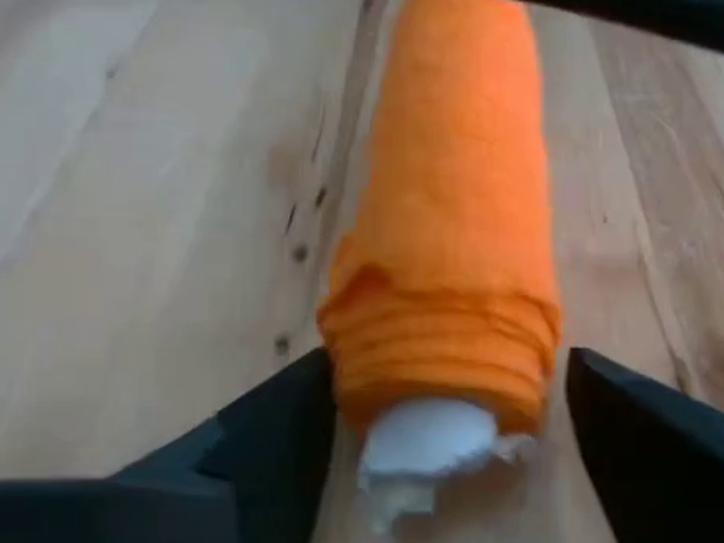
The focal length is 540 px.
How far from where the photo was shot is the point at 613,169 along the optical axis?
5.86 inches

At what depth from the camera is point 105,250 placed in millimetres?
156

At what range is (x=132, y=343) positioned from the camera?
13.6 centimetres

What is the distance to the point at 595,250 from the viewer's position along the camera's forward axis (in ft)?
0.437

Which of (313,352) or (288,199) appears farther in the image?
(288,199)

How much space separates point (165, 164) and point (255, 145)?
2.9 centimetres

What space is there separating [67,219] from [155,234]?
3.0cm

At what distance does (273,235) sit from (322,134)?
4.3 cm

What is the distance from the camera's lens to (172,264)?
0.149m

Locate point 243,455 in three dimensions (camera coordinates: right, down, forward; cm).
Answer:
(-1.4, 2.2, 6.5)

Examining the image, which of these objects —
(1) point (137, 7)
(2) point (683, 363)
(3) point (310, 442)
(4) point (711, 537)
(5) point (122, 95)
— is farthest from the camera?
(1) point (137, 7)

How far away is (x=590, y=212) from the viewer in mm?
141

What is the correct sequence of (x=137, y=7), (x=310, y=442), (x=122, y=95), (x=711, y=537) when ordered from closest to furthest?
(x=711, y=537) → (x=310, y=442) → (x=122, y=95) → (x=137, y=7)

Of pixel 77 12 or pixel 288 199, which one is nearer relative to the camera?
pixel 288 199

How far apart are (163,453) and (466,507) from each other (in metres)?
0.061

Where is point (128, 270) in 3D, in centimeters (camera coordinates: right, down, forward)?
(-6.2, 0.0, 15.0)

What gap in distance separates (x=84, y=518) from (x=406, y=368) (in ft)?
0.182

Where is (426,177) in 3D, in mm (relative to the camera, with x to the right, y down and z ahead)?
(13, -18, 104)

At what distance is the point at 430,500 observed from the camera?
0.092 m

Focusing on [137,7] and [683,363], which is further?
[137,7]

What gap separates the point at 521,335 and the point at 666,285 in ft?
0.194

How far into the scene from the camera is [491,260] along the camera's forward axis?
0.304ft

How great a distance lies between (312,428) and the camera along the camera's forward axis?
0.086m
